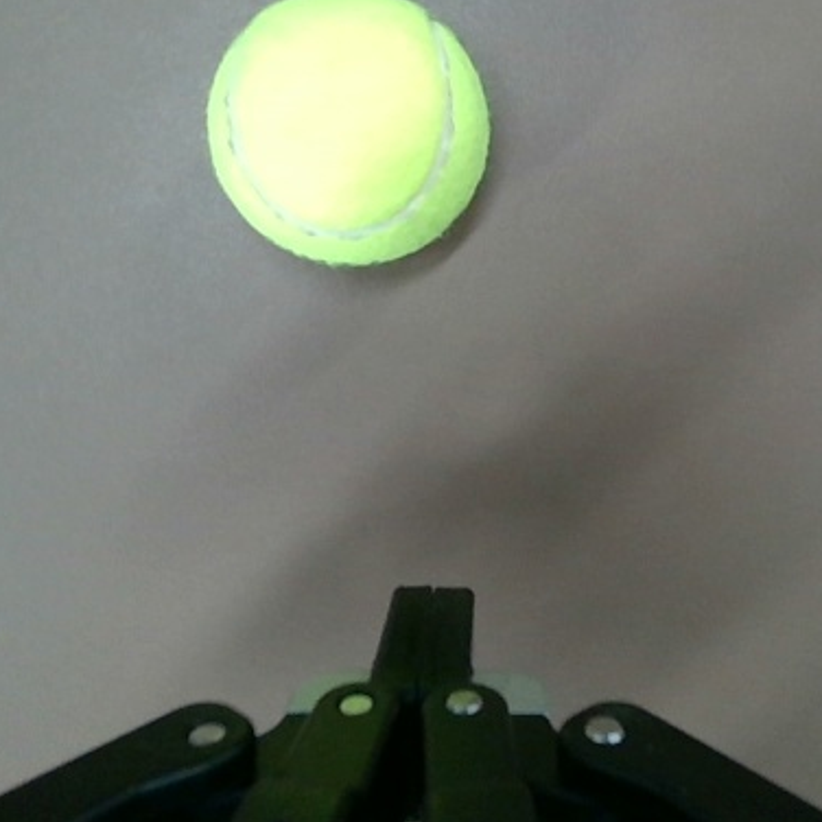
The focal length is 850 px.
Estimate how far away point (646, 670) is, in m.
0.255
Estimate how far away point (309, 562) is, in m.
0.244
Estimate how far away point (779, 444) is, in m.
0.248
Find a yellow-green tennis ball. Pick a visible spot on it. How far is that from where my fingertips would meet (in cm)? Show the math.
Where the fingertips would meet: pixel (430, 636), depth: about 16.4 cm
Yellow-green tennis ball: pixel (348, 121), depth: about 18.1 cm
Forward = object depth - fingertip depth = 18.1 - 16.4 = 1.7 cm
Right of the fingertips: about -1.9 cm
Down from the fingertips: about -10.4 cm
Total distance = sqrt(forward^2 + right^2 + down^2) = sqrt(1.7^2 + (-1.9)^2 + (-10.4)^2) = 10.7 cm
